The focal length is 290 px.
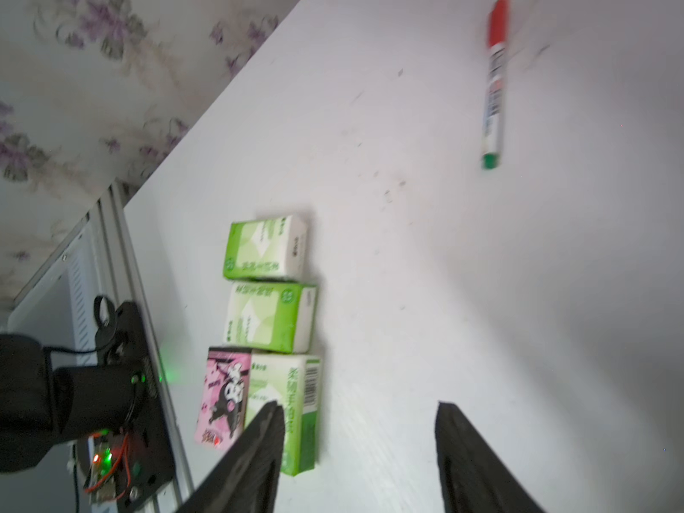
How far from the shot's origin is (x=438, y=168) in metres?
0.23

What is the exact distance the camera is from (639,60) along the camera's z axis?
0.19 metres

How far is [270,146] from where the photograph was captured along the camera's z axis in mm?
326

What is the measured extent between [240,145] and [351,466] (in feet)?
1.08

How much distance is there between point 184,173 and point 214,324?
0.21 m

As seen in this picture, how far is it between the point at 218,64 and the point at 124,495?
489 millimetres

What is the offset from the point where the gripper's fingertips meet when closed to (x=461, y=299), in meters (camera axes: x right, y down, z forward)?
(0.081, -0.022, 0.105)

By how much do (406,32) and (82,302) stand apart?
521 millimetres

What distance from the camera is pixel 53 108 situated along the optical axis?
1.185 feet

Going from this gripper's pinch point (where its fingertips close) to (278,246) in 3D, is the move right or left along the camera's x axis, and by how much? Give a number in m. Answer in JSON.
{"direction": "left", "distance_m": 0.058}

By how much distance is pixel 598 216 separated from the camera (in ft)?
0.58

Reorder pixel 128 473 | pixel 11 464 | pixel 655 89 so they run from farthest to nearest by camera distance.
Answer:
pixel 128 473, pixel 11 464, pixel 655 89

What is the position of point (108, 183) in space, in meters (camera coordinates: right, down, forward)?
(-0.354, -0.103, 0.448)

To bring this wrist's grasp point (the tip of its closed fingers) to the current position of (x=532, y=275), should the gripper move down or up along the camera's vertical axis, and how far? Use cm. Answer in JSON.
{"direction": "up", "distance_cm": 3.9}

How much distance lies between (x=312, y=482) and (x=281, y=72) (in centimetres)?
39.3

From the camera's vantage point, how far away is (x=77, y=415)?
262 mm

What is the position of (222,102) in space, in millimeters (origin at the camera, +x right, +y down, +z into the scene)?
(-161, -194, 393)

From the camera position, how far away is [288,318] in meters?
0.23

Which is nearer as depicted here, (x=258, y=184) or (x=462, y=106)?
(x=462, y=106)

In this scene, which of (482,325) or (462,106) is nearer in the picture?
(482,325)

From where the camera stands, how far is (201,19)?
1.247 feet

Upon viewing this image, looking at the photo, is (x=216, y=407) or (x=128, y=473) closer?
(x=216, y=407)

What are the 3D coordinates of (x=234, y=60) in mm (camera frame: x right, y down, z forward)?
(-157, -267, 425)

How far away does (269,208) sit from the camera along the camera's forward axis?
303mm

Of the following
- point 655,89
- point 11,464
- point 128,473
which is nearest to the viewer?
point 655,89

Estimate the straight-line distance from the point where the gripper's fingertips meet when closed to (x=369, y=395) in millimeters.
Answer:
128

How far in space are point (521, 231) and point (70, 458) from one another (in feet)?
1.71
